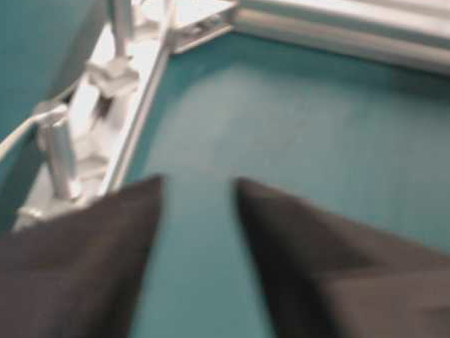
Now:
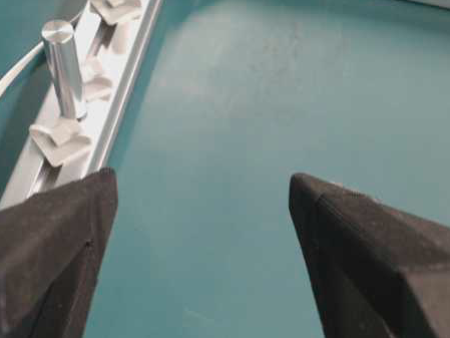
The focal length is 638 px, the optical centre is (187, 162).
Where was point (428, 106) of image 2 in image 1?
[444, 183]
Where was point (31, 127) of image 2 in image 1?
[20, 210]
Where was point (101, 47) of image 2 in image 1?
[98, 122]
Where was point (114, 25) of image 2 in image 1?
[112, 98]
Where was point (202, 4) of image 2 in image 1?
[205, 73]
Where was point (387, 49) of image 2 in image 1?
[399, 122]
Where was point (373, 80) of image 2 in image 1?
[385, 155]
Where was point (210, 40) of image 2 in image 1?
[214, 111]
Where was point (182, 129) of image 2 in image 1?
[184, 208]
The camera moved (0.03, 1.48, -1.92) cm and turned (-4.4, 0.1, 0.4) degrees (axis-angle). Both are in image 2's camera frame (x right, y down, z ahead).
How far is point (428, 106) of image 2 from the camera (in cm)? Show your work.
Match in image 1: (444, 183)
Lens distortion: small
Without the rotation = (444, 183) rotated by (4.4, -0.1, -0.4) degrees = (443, 132)
Disparity in y = 132 - 106 = 26 px
Pixels from centre = 132 - 162 = -30 px
Depth = (focal length · move down - pixels from centre · move ahead) / disparity = (638 · 1.48 - (-30) · (-1.92)) / 26 = (944.24 - 57.6) / 26 = 886.64 / 26 = 34.1 cm
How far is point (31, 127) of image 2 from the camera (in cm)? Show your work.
Match in image 1: (20, 210)
Lens distortion: small
Without the rotation = (20, 210) rotated by (4.4, -0.1, -0.4) degrees = (19, 162)
Disparity in y = 162 - 127 = 35 px
Pixels from centre = 162 - 162 = 0 px
Depth = (focal length · move down - pixels from centre · move ahead) / disparity = (638 · 1.48 - 0 · (-1.92)) / 35 = (944.24 - 0) / 35 = 944.24 / 35 = 27.0 cm
